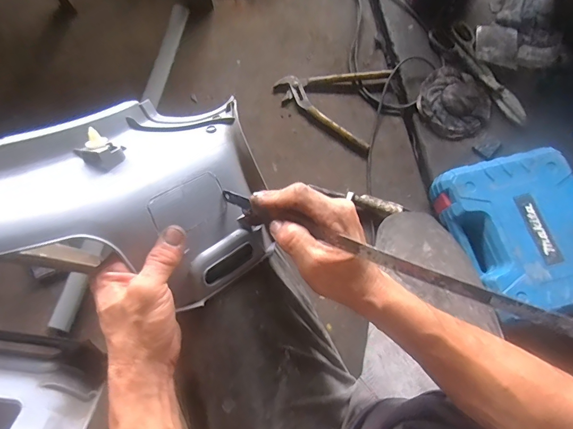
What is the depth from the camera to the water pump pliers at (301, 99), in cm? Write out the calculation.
Edge pixels: (281, 78), (388, 77)
Real size across the line of sight ≈ 22.3 cm
Apparent size = √((388 − 281)² + (78 − 77)²) = 107 px
Focal length ≈ 380 px
Depth = focal length × real size / apparent size = 380 × 22.3 / 107 = 79.2 cm
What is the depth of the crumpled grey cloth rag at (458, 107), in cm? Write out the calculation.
Edge pixels: (415, 104), (491, 104)
Real size across the line of sight ≈ 15.8 cm
Apparent size = 491 − 415 = 76 px
Depth = focal length × real size / apparent size = 380 × 15.8 / 76 = 79.0 cm
